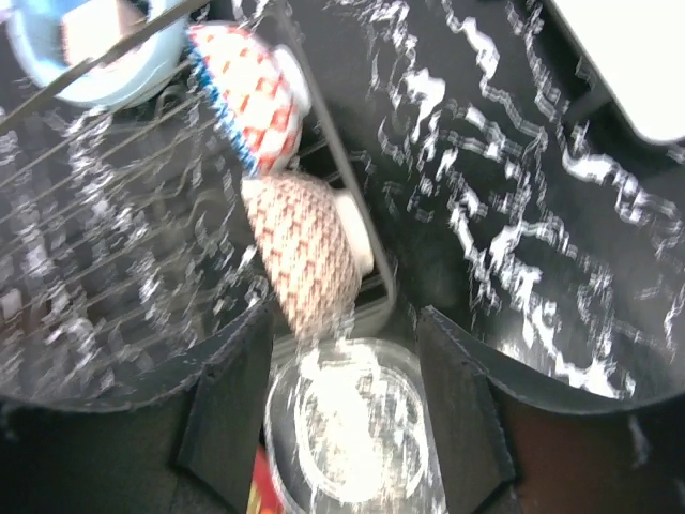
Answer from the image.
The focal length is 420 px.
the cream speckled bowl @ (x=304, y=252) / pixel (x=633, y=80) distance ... 0.23 meters.
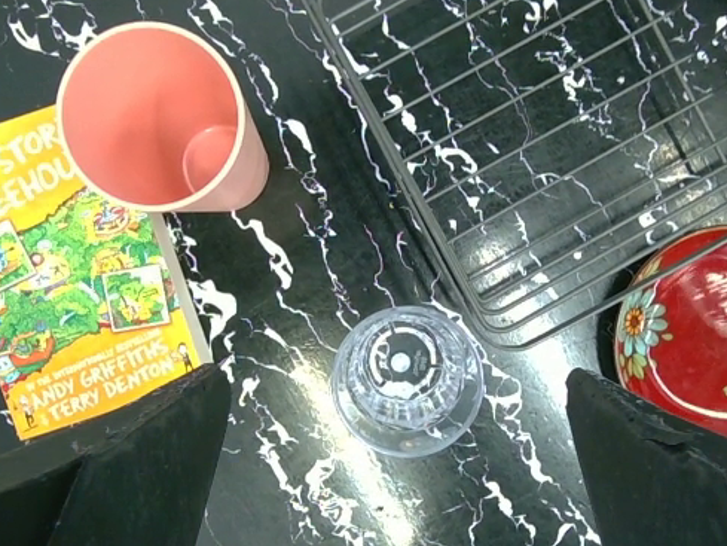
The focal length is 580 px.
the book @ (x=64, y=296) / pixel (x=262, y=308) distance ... 0.13 meters.
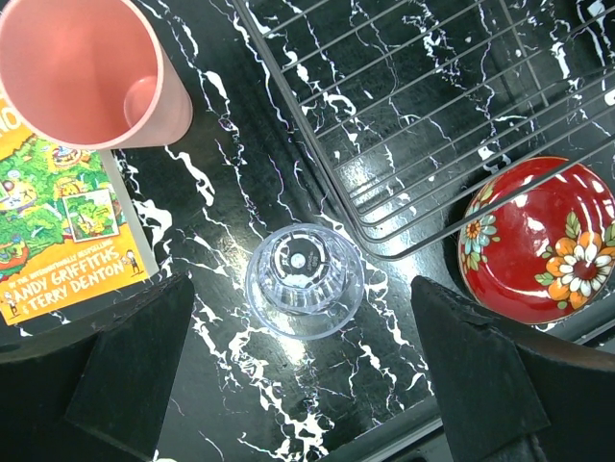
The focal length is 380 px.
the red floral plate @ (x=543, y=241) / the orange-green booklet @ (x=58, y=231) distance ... 0.44 meters.
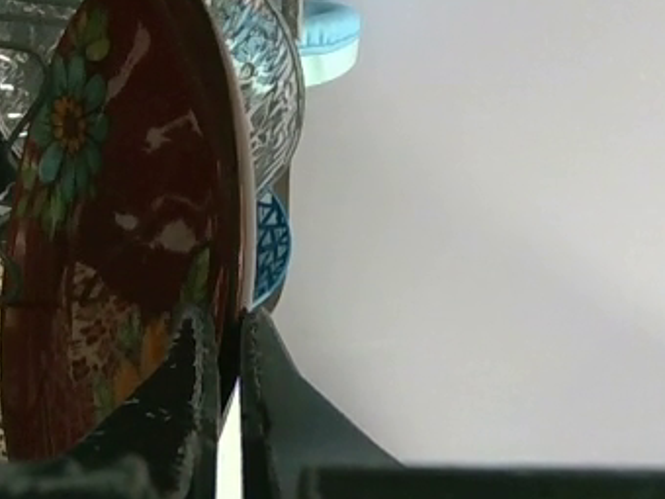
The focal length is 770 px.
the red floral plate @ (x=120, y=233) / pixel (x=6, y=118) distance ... 0.21 meters.
